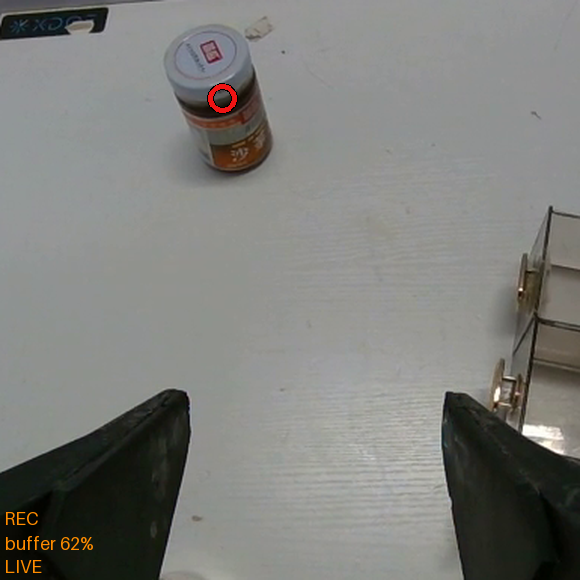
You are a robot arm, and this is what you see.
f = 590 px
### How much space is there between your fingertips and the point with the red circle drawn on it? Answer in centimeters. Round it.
33

